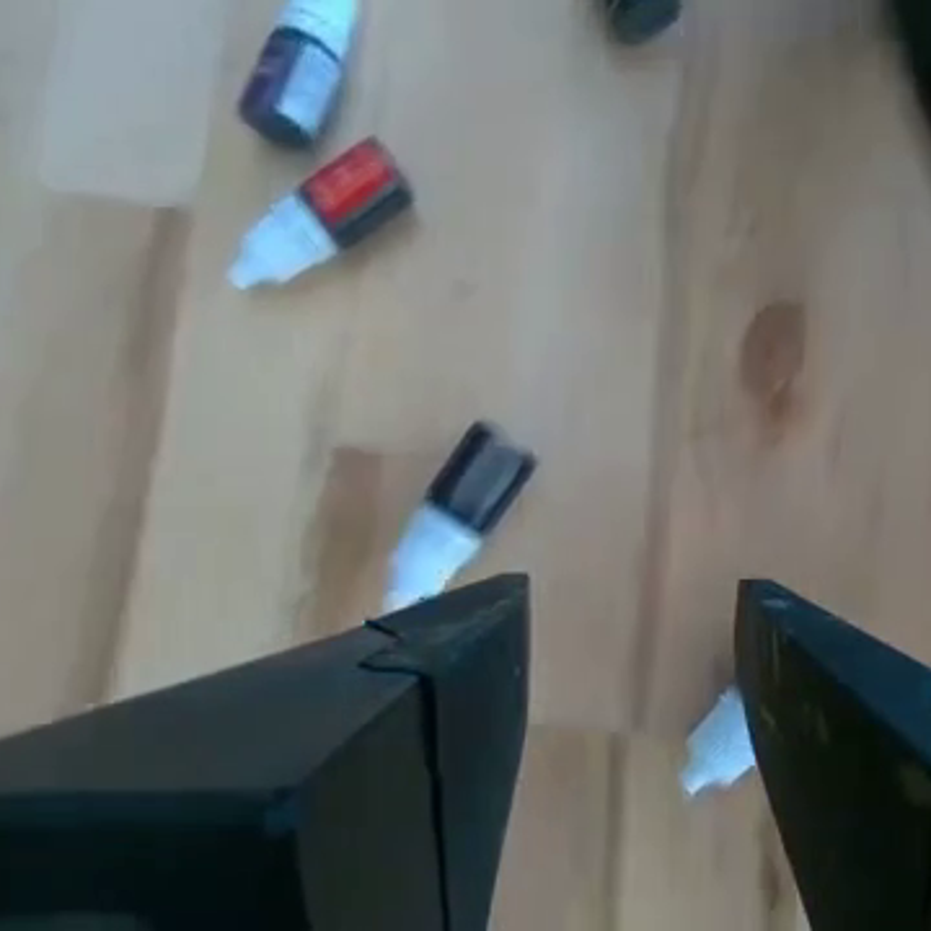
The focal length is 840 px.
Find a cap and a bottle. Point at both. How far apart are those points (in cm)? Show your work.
Cap: pixel (285, 246), depth ≈ 20.0 cm
Bottle: pixel (293, 91), depth ≈ 20.0 cm
Difference in the image plane ≈ 3.7 cm
Depth difference = 20.0 - 20.0 = 0.0 cm
Straight-line distance = sqrt(difference in the image plane^2 + depth difference^2) = sqrt(3.7^2 + 0.0^2) = 3.7 cm
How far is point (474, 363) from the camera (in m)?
0.21
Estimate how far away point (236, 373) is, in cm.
20.9
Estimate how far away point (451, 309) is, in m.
0.21
